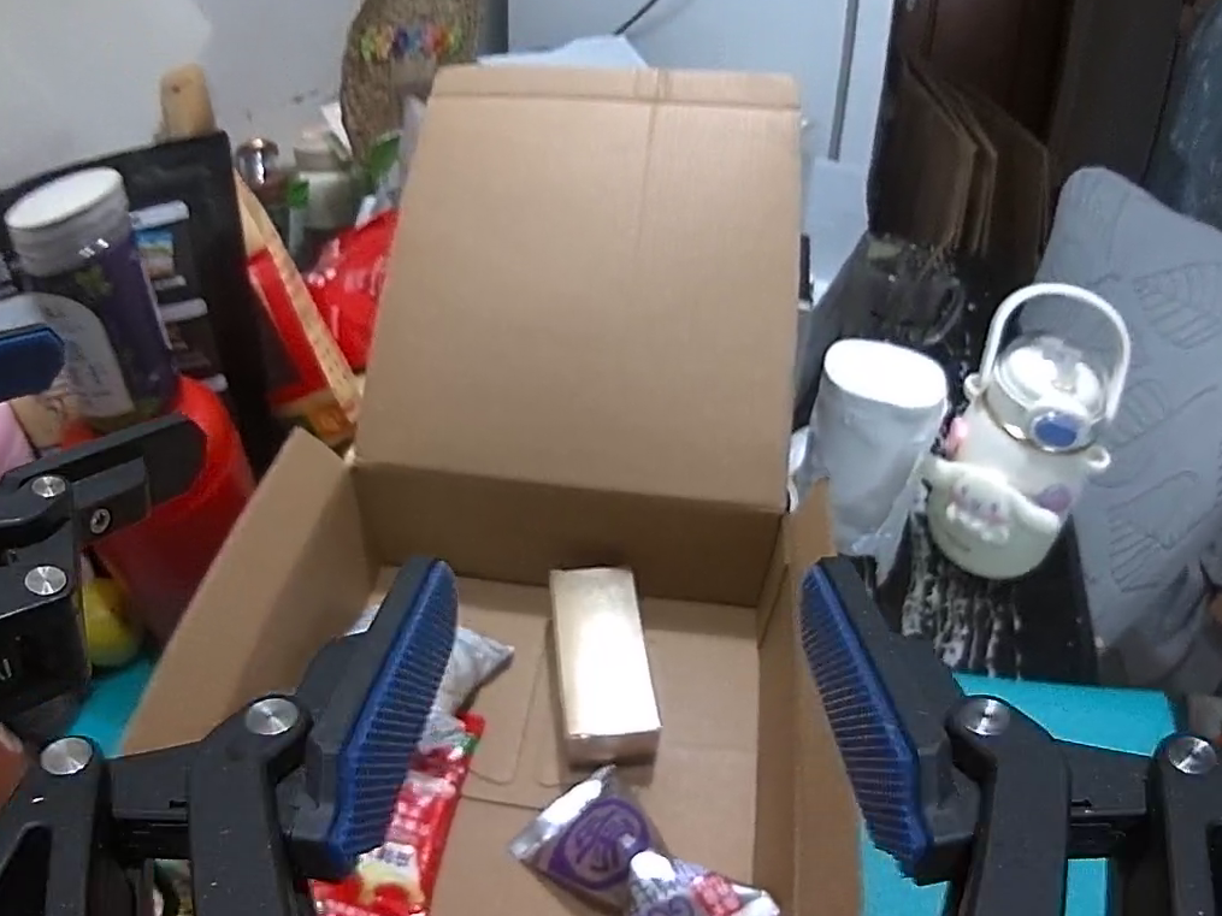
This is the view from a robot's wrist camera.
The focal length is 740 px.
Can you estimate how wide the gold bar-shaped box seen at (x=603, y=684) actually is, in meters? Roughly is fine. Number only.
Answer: 0.04
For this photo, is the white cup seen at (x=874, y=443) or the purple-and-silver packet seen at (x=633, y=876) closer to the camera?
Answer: purple-and-silver packet
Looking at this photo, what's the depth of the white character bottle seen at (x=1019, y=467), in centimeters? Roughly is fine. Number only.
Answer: 39
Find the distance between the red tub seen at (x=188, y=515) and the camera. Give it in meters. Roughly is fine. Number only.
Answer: 0.30
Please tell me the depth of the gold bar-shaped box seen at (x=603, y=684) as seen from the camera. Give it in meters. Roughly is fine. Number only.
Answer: 0.33
